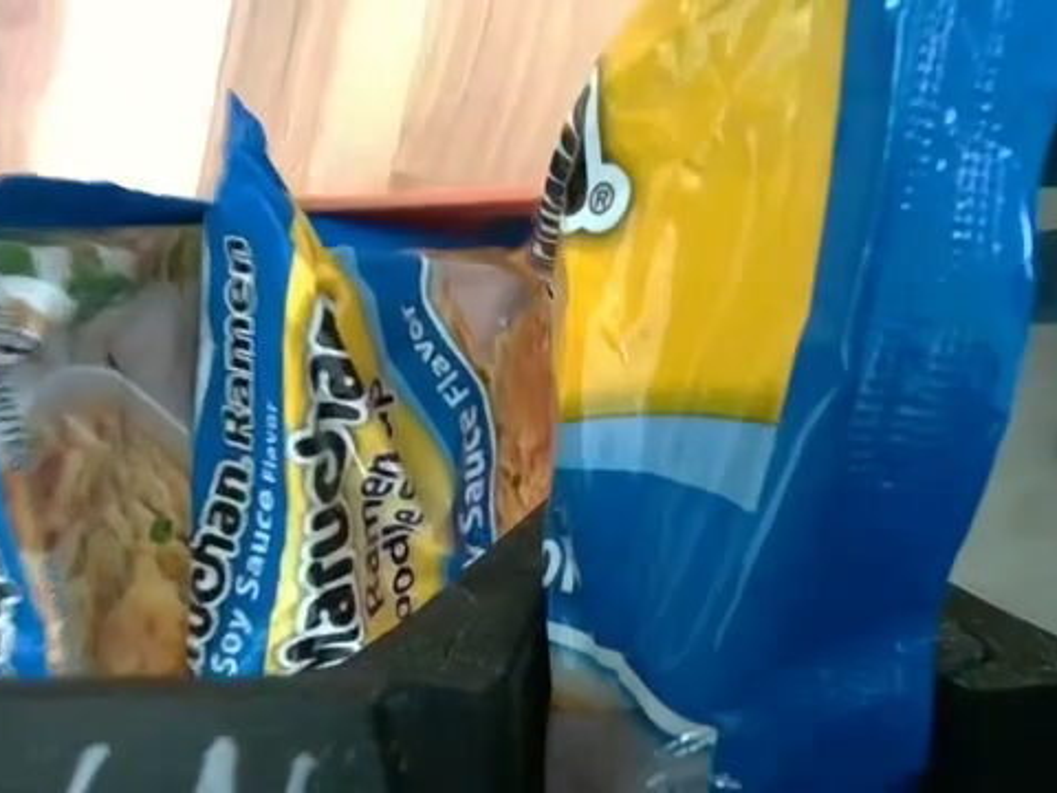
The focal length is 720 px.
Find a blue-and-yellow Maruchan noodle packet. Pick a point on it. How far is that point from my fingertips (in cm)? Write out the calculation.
Where the fingertips would meet: pixel (673, 528), depth ~ 11.0 cm
Blue-and-yellow Maruchan noodle packet: pixel (789, 212), depth ~ 5.9 cm
Forward = object depth - fingertip depth = 5.9 - 11.0 = -5.1 cm
Right of the fingertips ~ 0.5 cm
Down from the fingertips ~ -3.5 cm
Straight-line distance = sqrt(forward**2 + right**2 + down**2) = sqrt((-5.1)**2 + 0.5**2 + (-3.5)**2) = 6.2 cm
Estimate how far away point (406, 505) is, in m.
0.15
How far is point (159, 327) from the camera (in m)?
0.12
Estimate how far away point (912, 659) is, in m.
0.06
